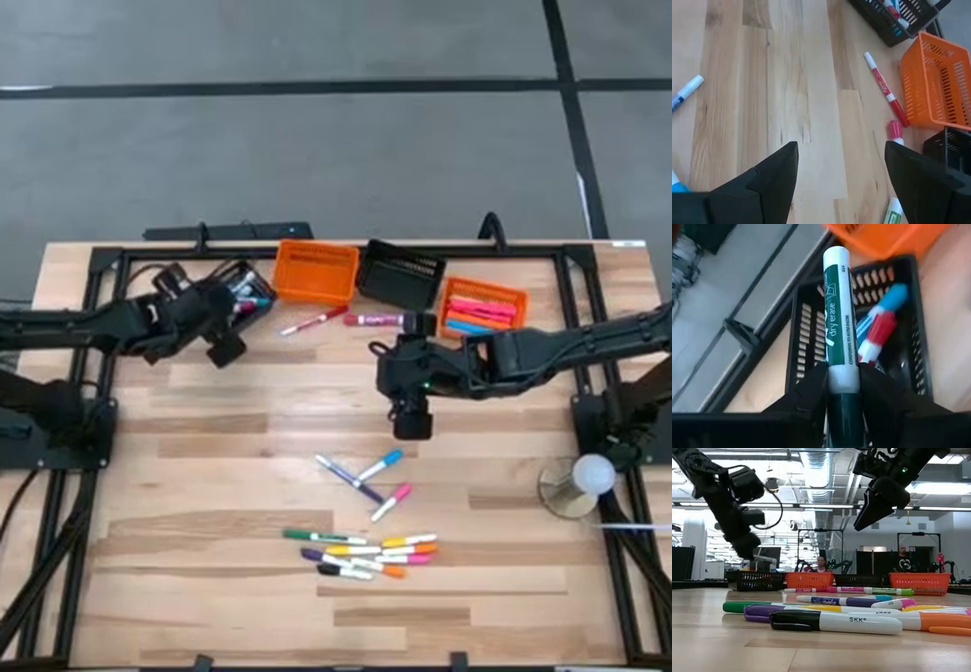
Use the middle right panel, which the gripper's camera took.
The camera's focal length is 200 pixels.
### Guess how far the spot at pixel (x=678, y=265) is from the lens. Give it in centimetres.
236.3

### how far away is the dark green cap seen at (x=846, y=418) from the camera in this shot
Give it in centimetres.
8.6

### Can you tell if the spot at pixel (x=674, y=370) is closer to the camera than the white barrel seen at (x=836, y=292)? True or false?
false

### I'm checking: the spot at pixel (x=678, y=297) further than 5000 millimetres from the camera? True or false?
false

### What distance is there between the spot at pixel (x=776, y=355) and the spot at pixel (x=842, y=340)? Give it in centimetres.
17.5

